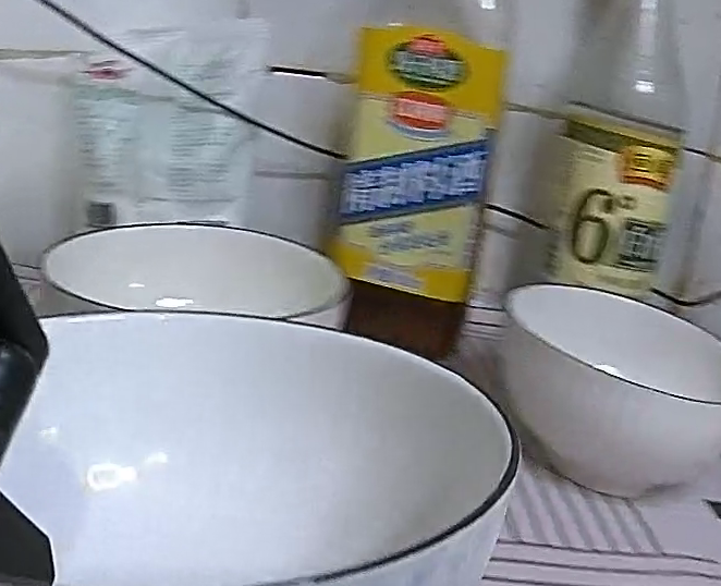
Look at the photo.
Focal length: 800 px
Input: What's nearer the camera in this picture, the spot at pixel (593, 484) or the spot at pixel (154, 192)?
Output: spot at pixel (593, 484)
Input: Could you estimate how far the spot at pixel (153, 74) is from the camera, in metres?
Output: 0.416
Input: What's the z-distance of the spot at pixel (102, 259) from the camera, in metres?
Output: 0.338
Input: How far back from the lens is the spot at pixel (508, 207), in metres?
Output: 0.497
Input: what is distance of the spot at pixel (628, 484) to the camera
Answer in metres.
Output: 0.316
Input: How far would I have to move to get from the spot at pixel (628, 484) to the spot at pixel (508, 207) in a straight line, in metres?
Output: 0.222
